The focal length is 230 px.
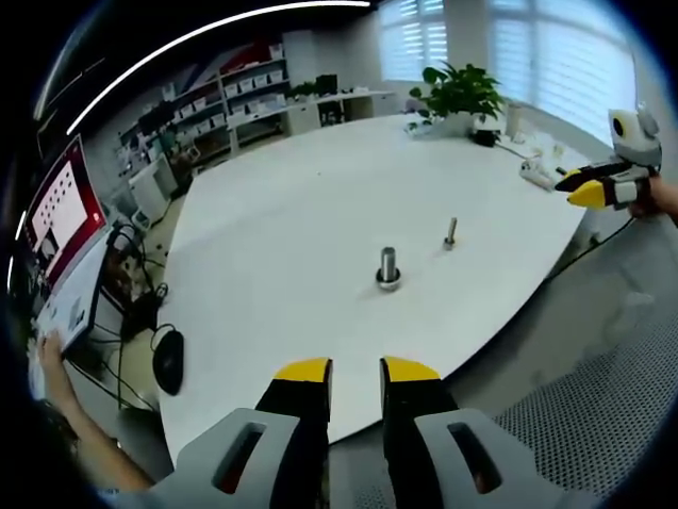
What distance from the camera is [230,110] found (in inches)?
148.76

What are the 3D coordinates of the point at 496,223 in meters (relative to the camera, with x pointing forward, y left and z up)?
(0.384, -0.326, 0.068)

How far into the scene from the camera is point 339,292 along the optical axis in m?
0.332

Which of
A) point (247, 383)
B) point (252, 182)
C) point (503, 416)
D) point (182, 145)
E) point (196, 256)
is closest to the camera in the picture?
point (503, 416)

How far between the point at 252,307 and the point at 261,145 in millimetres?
4352

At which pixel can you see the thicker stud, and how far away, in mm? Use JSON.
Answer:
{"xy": [389, 265], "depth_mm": 292}

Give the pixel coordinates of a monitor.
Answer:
(64, 212)

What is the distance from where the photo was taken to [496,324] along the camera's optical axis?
0.804 ft

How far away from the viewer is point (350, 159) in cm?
68.8

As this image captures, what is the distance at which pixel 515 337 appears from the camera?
0.226 m

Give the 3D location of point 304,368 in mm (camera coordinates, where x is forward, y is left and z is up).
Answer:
(89, 16, -50)

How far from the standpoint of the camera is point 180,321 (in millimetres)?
331

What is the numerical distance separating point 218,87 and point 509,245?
5503mm

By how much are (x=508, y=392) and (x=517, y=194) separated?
0.512 meters

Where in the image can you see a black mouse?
(168, 361)

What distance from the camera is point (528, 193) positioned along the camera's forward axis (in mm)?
452

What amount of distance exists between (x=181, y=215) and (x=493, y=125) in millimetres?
1436

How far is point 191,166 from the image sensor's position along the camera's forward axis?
3.304m

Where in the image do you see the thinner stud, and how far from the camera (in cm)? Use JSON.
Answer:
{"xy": [450, 232], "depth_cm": 35.2}

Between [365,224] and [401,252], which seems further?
[365,224]

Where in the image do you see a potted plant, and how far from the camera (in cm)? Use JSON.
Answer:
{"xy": [458, 93], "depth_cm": 63.3}

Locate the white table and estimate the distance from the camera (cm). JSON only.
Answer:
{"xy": [296, 212], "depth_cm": 50.3}

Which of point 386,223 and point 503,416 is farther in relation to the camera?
point 386,223
